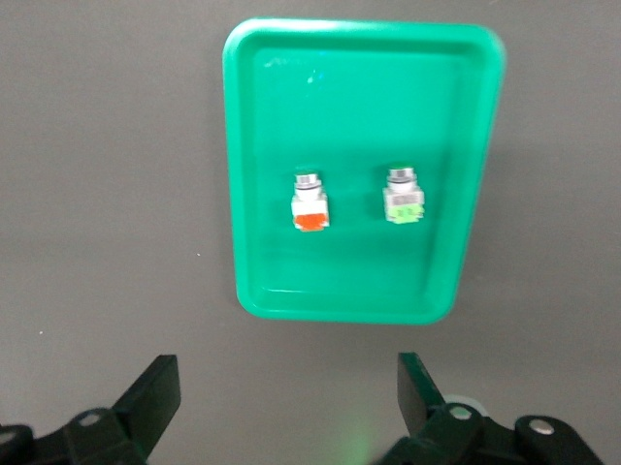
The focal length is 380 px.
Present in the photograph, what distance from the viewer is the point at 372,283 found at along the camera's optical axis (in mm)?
481

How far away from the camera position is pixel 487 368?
1.756 feet

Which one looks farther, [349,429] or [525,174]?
[349,429]

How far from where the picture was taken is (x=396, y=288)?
48.2cm

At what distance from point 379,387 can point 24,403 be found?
56.0 cm

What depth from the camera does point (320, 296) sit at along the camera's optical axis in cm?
48.7

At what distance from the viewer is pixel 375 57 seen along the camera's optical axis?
0.37 metres

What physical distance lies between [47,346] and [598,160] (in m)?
0.75

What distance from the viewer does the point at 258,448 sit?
62.3cm

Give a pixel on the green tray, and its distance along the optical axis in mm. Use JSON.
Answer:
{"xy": [359, 96], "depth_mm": 387}

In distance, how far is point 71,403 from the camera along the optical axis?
0.59 metres

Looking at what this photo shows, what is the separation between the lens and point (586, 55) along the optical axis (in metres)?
0.37

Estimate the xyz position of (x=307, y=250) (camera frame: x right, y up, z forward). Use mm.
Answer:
(-8, -17, 464)

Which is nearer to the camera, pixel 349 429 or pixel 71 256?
pixel 71 256

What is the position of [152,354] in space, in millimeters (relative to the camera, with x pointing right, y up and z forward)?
(-233, -170, 542)

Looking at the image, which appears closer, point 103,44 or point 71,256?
point 103,44

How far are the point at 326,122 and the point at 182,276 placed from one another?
26.6 centimetres

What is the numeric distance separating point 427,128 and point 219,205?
248 mm
